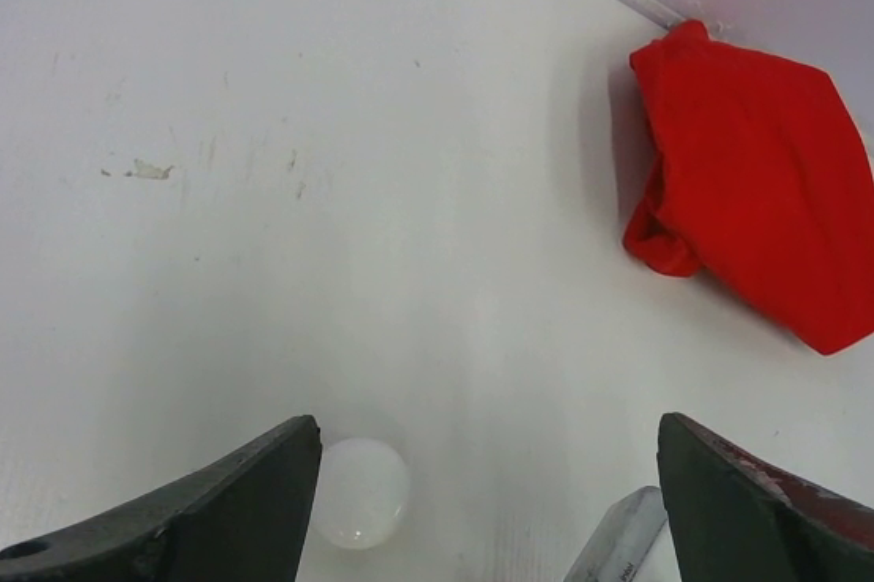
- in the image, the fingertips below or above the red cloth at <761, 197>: below
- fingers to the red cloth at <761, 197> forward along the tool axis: 26.5 centimeters
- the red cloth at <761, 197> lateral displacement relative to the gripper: 18.6 centimeters to the right
